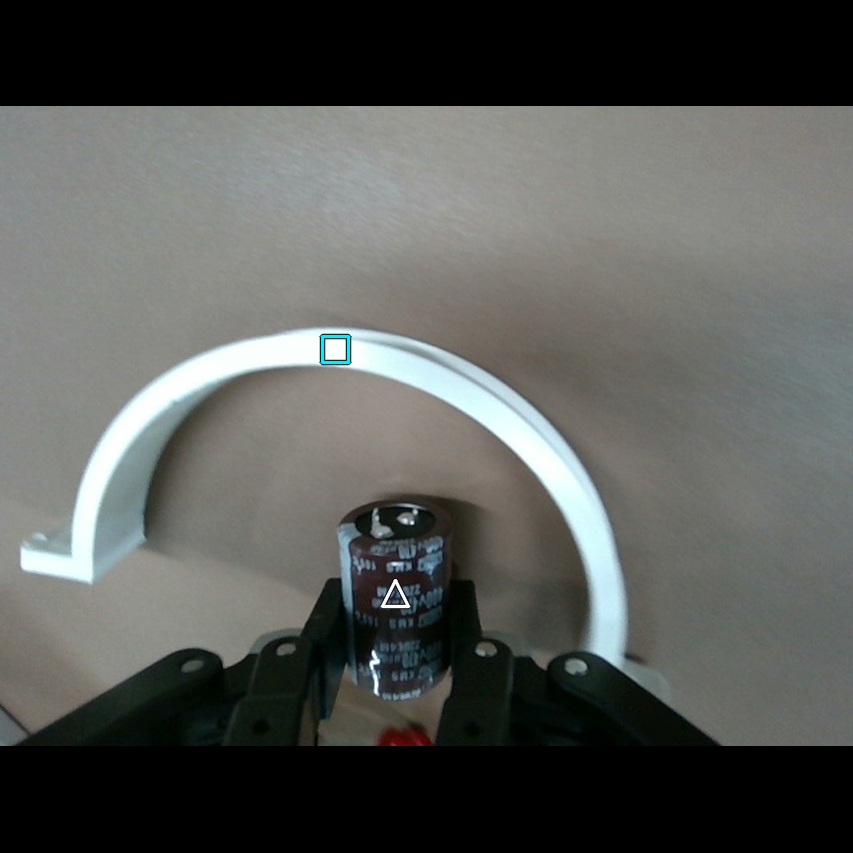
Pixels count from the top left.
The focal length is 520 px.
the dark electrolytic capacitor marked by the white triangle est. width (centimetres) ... 2.7
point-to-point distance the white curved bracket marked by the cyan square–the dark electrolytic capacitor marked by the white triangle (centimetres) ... 6.2
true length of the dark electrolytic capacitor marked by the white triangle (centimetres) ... 5.3
